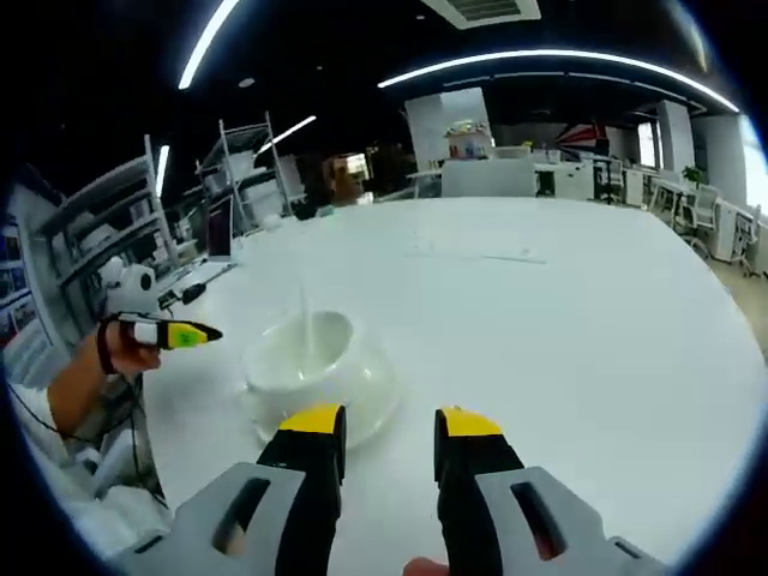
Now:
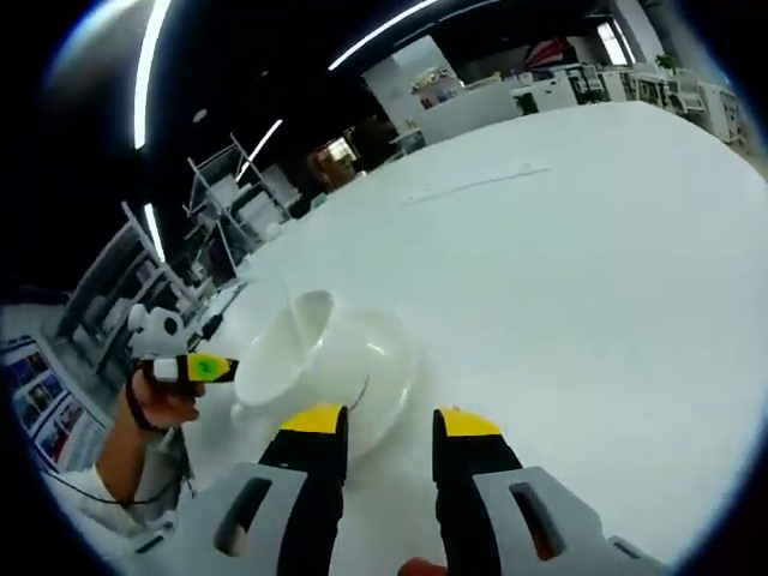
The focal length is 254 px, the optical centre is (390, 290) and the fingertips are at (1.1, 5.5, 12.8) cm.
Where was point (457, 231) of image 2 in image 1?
[451, 292]
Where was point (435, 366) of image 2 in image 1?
[414, 399]
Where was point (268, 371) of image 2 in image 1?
[276, 363]
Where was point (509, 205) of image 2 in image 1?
[501, 284]
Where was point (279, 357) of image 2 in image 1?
[281, 352]
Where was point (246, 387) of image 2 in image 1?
[257, 374]
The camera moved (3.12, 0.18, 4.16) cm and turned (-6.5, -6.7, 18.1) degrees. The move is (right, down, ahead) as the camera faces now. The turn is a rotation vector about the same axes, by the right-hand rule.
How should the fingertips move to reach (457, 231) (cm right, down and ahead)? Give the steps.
In image 1: (451, 292)
Lens distortion: too large to triangulate
Estimated depth ≈ 29.0 cm
Right of the camera ≈ 8.1 cm
Down from the camera ≈ -7.1 cm
Offset = (right, down, depth) − fingertips = (8.1, -7.1, 29.0) − (1.1, 5.5, 12.8) = (7.0, -12.6, 16.2) cm
Would closing now pinch that exact spot? no
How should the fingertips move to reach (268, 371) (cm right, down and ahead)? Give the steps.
In image 1: (276, 363)
Lens distortion: too large to triangulate
Estimated depth ≈ 15.7 cm
Right of the camera ≈ -8.5 cm
Down from the camera ≈ 5.7 cm
Offset = (right, down, depth) − fingertips = (-8.5, 5.7, 15.7) − (1.1, 5.5, 12.8) = (-9.6, 0.2, 2.9) cm
Would closing now pinch that exact spot? no
